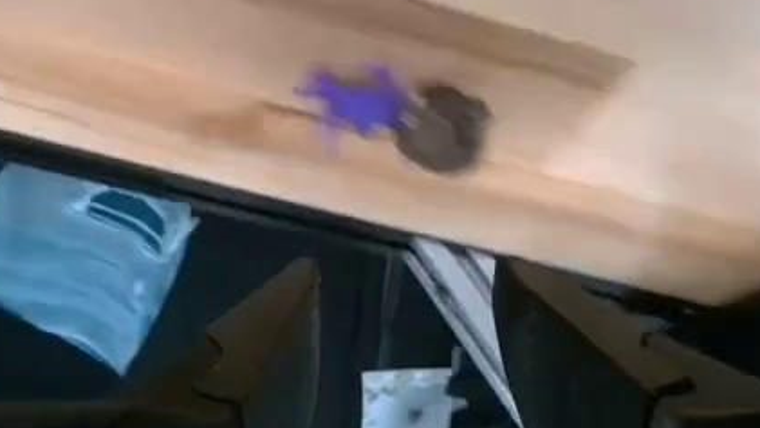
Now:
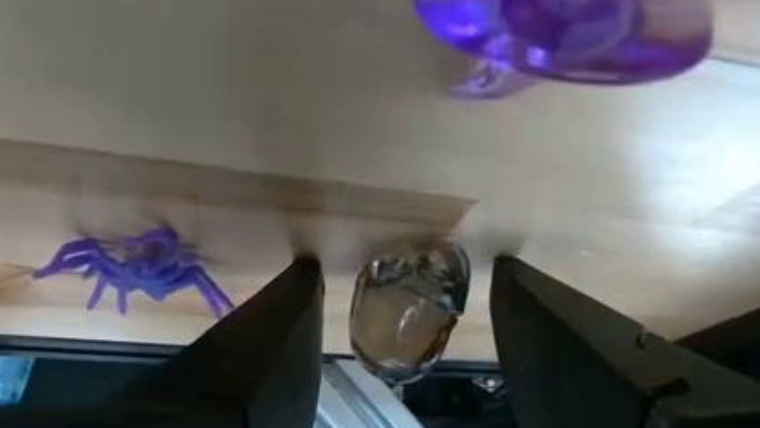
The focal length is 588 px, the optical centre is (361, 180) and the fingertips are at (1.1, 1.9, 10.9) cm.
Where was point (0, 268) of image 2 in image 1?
[249, 101]
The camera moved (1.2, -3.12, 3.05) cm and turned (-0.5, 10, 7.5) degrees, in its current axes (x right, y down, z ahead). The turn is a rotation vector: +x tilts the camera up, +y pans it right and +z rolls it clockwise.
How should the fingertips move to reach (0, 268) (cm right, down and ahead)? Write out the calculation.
In image 1: (249, 101)
Lens distortion: small
Corrected for the turn = (249, 101) rotated by (0.5, -10, -7.5) degrees = (127, 115)
Disparity in y = 115 − 268 = -153 px
Pixels from centre = 115 − 180 = -65 px
Depth = (focal length × move down − pixels from centre × move ahead) ÷ disparity = (588 × (-3.12) − (-65) × 3.05) ÷ (-153) = (-1834.56 − (-198.25)) ÷ (-153) = -1636.31 ÷ (-153) = 10.7 cm
Right of the camera = (x − centre x) × depth ÷ focal length = (0 − 361) × 10.7 ÷ 588 = -6.6 cm
Down from the camera = (y − centre y) × depth ÷ focal length = (268 − 180) × 10.7 ÷ 588 = 1.6 cm
From the fingertips = (right, down, depth) − fingertips = (-6.6, 1.6, 10.7) − (1.1, 1.9, 10.9) = (-7.7, -0.3, -0.2) cm
Between the fingers? no
